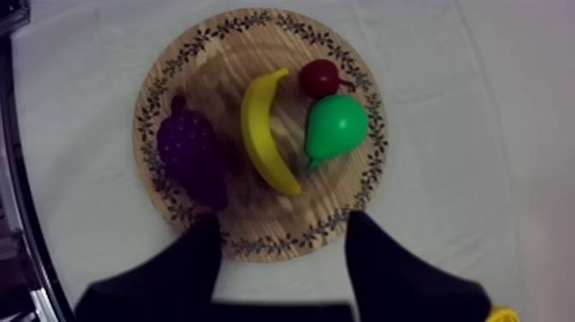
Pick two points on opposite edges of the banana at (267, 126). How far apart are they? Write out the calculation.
Real span ≈ 12.7 cm
Edge pixels: (262, 76), (274, 189)
Span in pixels = √((274 - 262)² + (189 - 76)²) = 114 px
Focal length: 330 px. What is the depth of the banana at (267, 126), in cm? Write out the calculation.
Distance from the camera = focal length · real span / span in pixels = 330 · 12.7 / 114 = 36.8 cm
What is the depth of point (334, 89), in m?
0.36
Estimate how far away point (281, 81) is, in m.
0.39
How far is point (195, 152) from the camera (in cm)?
32.1
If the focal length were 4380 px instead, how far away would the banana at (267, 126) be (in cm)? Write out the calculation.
Distance from the camera = focal length · real span / span in pixels = 4380 · 12.7 / 114 = 487.9 cm
